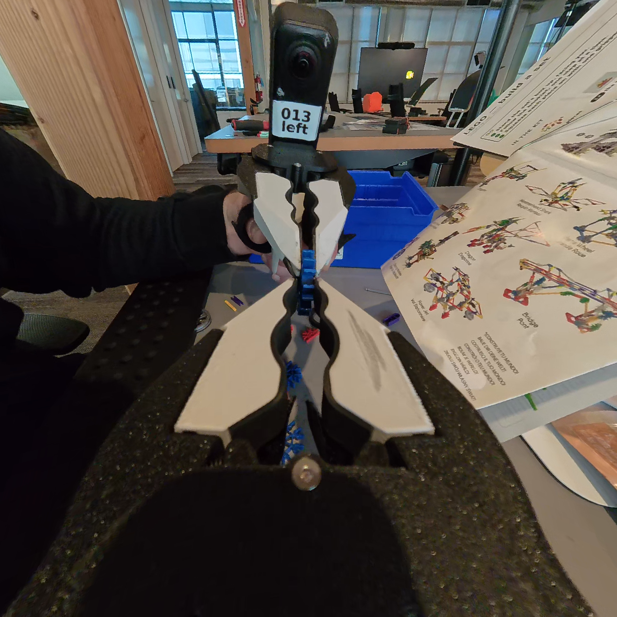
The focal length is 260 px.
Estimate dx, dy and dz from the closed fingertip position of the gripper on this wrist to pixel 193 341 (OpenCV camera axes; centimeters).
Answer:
(-13.3, 5.3, 14.6)

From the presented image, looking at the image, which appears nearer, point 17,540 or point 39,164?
point 17,540

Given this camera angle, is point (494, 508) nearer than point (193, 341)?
Yes

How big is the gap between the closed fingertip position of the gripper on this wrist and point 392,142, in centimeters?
73.1

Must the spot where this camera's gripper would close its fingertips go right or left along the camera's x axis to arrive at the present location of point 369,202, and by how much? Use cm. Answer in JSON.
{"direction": "right", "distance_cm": 12.6}

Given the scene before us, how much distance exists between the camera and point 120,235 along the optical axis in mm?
316

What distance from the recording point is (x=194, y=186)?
3295mm

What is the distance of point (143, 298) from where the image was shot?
0.329 meters

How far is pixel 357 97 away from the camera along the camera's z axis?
3747mm

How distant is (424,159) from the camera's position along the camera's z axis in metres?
0.900

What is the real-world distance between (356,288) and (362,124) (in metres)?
0.851

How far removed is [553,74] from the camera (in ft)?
0.857

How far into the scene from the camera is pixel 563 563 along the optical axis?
6.16 inches

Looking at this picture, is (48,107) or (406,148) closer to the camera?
(48,107)

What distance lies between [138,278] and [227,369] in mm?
348

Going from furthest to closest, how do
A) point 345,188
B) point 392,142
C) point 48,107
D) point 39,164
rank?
point 392,142, point 48,107, point 39,164, point 345,188

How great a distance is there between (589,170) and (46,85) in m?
0.835

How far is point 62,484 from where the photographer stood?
0.171m

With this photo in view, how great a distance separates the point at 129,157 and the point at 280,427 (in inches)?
29.51

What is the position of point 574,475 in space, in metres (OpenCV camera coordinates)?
(0.195, 0.122, 0.189)

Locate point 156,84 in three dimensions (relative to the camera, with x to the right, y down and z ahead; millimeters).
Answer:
(-2133, -3140, 3622)

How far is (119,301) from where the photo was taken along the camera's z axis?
1538 mm

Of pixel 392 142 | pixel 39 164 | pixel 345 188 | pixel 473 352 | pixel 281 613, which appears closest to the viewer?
pixel 281 613

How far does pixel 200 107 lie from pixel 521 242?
20.211 ft

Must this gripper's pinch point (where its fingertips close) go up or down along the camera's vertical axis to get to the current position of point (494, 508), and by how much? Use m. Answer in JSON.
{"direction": "down", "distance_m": 0.054}

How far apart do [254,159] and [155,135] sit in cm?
67.0

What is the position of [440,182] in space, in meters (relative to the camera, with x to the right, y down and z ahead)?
(1.027, -0.982, 2.020)
